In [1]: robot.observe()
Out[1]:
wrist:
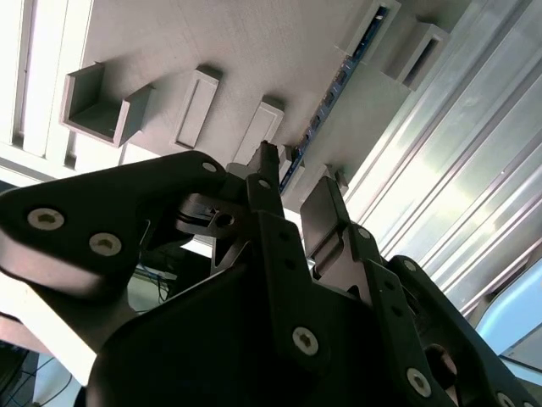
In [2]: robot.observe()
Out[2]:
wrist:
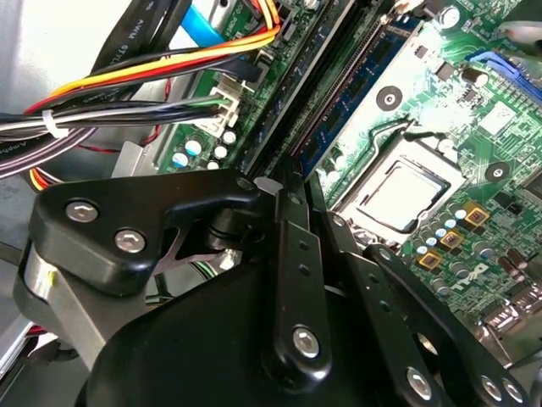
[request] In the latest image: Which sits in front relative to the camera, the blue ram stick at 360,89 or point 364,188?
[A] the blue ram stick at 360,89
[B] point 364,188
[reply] A
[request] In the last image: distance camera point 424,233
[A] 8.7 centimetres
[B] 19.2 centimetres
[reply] B
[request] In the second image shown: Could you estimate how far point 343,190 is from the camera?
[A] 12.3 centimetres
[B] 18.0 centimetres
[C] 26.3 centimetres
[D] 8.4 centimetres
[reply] B
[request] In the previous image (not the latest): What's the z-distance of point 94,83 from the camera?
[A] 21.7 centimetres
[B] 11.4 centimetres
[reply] A
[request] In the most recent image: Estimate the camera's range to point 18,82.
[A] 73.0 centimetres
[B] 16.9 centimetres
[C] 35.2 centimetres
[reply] B
